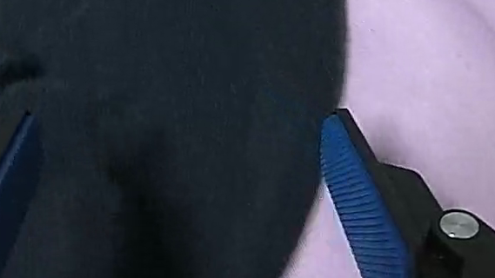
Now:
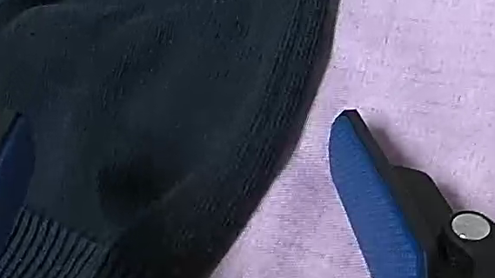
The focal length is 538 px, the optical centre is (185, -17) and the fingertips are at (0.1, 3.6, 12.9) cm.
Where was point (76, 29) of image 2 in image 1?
[62, 107]
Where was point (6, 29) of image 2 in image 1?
out of view
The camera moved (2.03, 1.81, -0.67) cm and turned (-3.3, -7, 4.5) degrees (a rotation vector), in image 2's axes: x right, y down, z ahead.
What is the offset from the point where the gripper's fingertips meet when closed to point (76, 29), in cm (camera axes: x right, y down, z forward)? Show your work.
In image 1: (62, 107)
Lens distortion: small
Corrected for the turn = (62, 107) rotated by (3.3, 7, -4.5) degrees = (139, 79)
Shift in x = 139 − 76 = 63 px
Pixels from centre = 139 − 185 = -46 px
Depth = (focal length × move right − pixels from centre × move ahead) ÷ shift = (538 × 2.03 − (-46) × (-0.67)) ÷ 63 = (1092.14 − 30.82) ÷ 63 = 1061.32 ÷ 63 = 16.8 cm
Right of the camera = (x − centre x) × depth ÷ focal length = (76 − 185) × 16.8 ÷ 538 = -3.4 cm
Down from the camera = (y − centre y) × depth ÷ focal length = (29 − (-17)) × 16.8 ÷ 538 = 1.4 cm
Offset = (right, down, depth) − fingertips = (-3.4, 1.4, 16.8) − (0.1, 3.6, 12.9) = (-3.5, -2.2, 3.9) cm
Would closing now pinch that exact spot? no
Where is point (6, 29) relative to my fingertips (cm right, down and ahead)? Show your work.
In image 1: out of view, so can't triangulate
Depth ≈ 17.4 cm
Right of the camera ≈ -6.0 cm
Down from the camera ≈ 1.5 cm
Offset = (right, down, depth) − fingertips = (-6.0, 1.5, 17.4) − (0.1, 3.6, 12.9) = (-6.1, -2.1, 4.5) cm
Would closing now pinch that exact spot? no
